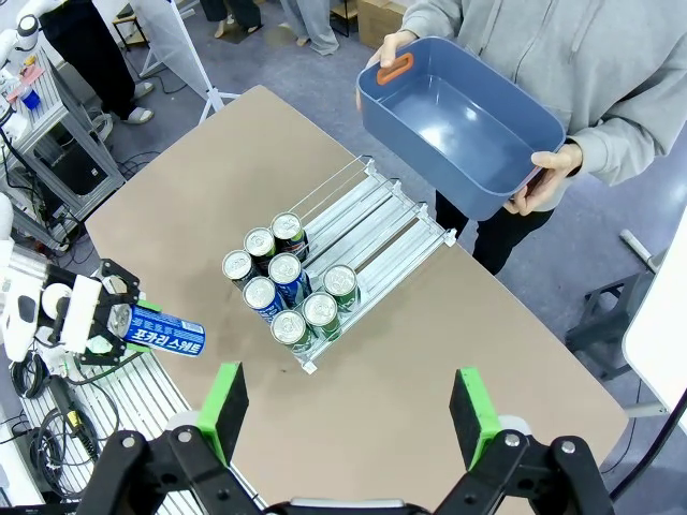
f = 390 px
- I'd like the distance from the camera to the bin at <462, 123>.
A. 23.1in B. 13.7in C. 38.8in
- A. 23.1in
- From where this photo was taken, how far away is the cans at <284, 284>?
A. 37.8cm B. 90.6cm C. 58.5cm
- C. 58.5cm
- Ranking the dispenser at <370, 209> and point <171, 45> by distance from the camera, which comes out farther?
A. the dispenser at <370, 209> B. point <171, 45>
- B. point <171, 45>
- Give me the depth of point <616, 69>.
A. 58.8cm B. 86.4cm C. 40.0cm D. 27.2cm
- C. 40.0cm
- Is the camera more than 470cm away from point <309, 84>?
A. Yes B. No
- B. No
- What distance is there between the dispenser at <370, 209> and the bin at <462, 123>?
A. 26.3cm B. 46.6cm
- A. 26.3cm
